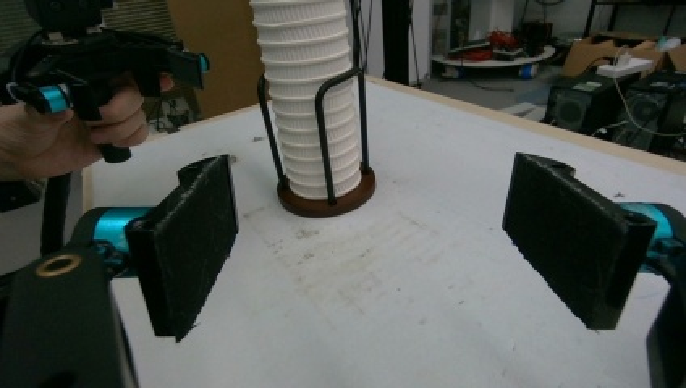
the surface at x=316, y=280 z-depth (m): 0.276
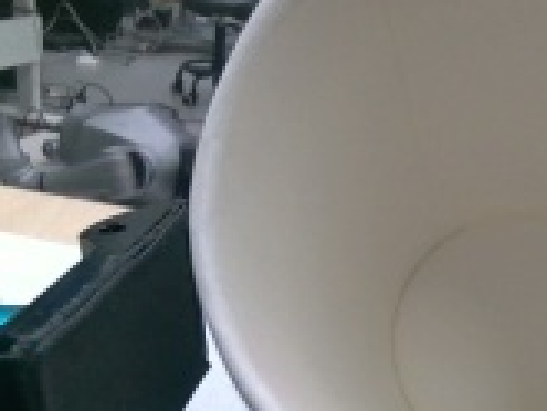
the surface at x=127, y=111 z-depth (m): 2.165
